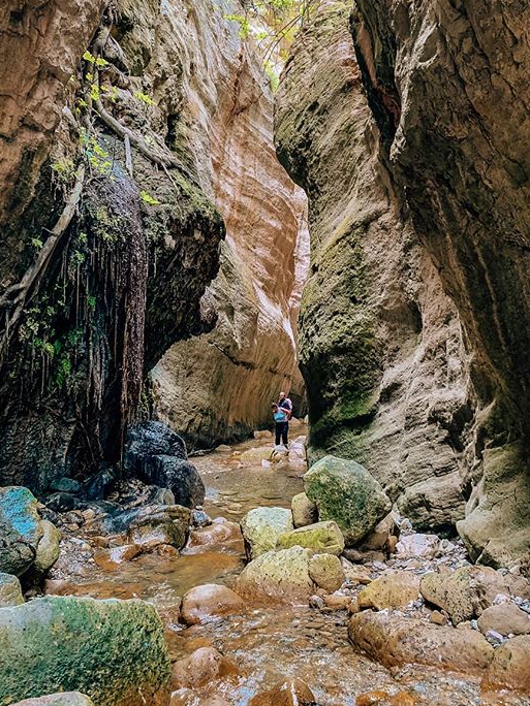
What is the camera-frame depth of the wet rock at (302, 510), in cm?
504.7
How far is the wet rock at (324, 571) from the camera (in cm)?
393.9
